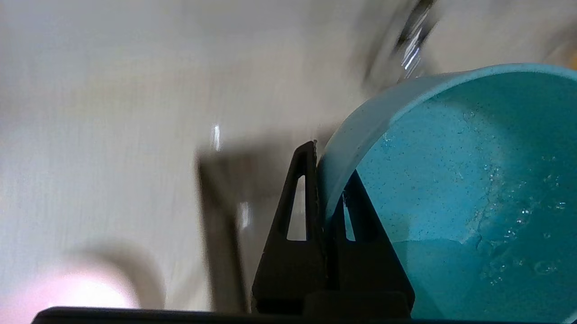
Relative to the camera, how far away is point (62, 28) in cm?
32.1

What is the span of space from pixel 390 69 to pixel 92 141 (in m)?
0.41

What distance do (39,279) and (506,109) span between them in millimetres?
394

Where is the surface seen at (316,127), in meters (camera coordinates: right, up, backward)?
(0.036, 0.052, -0.395)

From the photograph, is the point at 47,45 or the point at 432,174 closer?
the point at 432,174

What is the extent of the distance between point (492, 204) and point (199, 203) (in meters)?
0.27

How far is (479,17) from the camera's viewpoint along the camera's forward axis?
42.4 centimetres

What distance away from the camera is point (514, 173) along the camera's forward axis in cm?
14.9

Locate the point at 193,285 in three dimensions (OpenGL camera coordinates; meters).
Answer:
(-0.094, -0.117, -0.285)

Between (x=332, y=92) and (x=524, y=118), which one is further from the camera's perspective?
(x=332, y=92)

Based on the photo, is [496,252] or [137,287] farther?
[137,287]

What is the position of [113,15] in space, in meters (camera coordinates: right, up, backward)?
(-0.196, 0.168, -0.322)

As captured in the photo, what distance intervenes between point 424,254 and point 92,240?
312 mm

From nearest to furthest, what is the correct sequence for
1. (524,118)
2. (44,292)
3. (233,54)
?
(524,118), (44,292), (233,54)

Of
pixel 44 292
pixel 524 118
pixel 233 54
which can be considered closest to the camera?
pixel 524 118

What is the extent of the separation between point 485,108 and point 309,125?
267 millimetres

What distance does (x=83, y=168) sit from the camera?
1.108ft

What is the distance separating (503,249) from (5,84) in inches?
20.60

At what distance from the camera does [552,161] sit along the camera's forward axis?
5.25 inches

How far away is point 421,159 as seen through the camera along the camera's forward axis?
155mm

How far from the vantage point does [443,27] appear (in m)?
0.42

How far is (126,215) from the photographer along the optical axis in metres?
0.31

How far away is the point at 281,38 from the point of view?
1.290 ft
